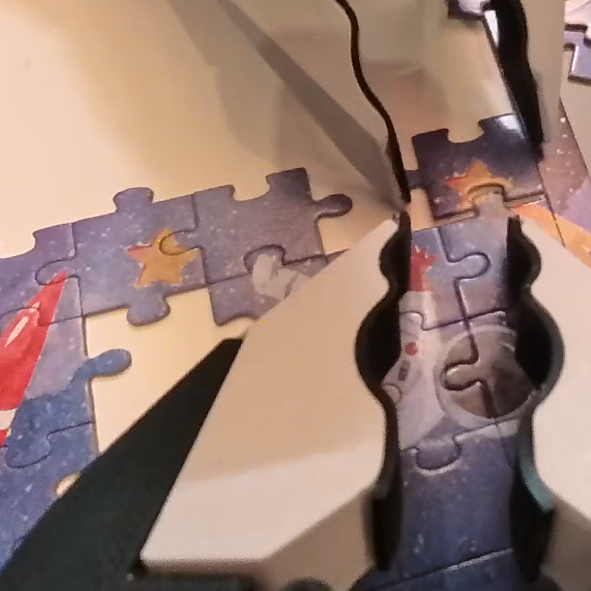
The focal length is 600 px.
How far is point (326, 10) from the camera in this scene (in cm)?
12.9

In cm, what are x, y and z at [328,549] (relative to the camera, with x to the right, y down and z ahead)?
(0.5, 2.9, 7.0)

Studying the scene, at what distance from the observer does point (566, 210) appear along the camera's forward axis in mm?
151

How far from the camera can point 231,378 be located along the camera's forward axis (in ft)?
0.304

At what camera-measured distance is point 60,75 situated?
0.663 ft

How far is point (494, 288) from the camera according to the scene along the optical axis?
0.494ft

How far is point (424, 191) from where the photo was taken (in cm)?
16.3

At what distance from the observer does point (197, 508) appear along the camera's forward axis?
0.247 feet

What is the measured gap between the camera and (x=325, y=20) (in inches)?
5.14

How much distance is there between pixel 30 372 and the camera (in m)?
0.175
